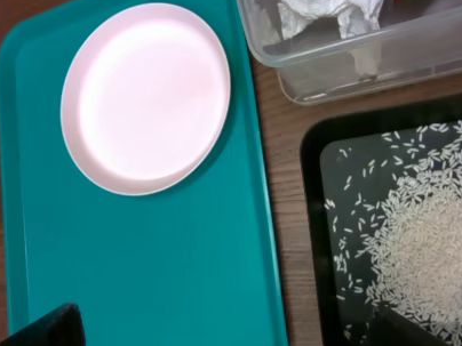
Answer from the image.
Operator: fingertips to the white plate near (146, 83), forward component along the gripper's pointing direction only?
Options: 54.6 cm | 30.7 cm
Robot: 30.7 cm
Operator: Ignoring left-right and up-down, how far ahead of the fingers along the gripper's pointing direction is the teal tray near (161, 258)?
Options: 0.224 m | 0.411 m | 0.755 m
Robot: 0.224 m
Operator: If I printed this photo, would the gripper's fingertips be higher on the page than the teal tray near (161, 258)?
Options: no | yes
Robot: no
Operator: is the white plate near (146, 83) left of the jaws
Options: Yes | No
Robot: Yes
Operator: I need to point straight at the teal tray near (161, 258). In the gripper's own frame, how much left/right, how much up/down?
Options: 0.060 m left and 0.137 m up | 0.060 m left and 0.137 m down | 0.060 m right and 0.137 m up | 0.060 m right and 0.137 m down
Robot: 0.060 m left and 0.137 m down
